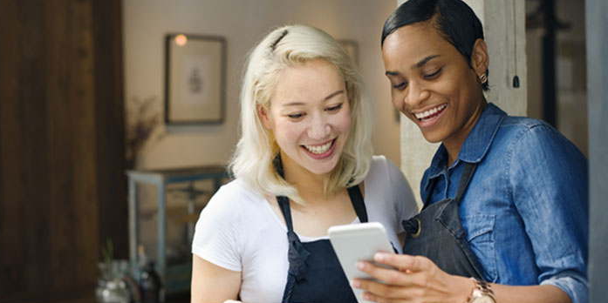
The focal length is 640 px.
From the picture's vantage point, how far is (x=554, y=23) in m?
5.21

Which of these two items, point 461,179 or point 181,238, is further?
point 181,238

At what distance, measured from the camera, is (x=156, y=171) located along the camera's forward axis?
3461mm

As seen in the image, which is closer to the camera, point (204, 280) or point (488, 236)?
point (488, 236)

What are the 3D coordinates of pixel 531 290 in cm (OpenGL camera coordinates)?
(36, -22, -102)

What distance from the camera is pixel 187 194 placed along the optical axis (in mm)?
3340

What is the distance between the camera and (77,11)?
14.4 feet

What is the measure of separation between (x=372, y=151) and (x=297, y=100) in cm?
31

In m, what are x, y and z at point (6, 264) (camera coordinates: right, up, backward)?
(-1.91, -0.73, -4.05)

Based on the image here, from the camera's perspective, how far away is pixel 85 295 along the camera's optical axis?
3.50 metres

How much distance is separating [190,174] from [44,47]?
1.64 m

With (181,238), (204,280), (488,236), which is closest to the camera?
(488,236)

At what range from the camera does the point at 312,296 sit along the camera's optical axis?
4.85 feet

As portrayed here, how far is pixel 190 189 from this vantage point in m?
3.35

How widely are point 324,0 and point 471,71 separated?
505cm

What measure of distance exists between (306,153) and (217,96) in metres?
3.94

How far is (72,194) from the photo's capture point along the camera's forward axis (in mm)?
4381

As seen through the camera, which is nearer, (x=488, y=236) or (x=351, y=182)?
(x=488, y=236)

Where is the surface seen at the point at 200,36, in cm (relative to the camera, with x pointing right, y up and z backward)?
(-84, 94, -517)

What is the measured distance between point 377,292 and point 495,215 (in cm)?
30

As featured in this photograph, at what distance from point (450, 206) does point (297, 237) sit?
42cm

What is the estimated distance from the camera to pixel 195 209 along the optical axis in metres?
3.34

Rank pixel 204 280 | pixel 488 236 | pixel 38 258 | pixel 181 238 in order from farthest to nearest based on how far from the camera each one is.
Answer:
1. pixel 38 258
2. pixel 181 238
3. pixel 204 280
4. pixel 488 236
